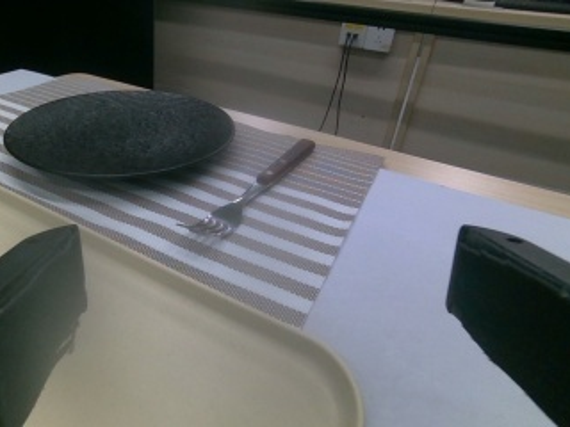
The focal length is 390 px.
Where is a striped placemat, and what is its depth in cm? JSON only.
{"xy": [266, 265], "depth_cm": 24.2}
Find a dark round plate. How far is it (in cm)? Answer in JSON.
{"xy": [113, 134], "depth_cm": 38.2}
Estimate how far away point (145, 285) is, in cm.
21.8
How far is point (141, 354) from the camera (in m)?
0.182
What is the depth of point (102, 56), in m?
1.134
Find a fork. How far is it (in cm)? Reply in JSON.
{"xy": [221, 221], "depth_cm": 27.8}
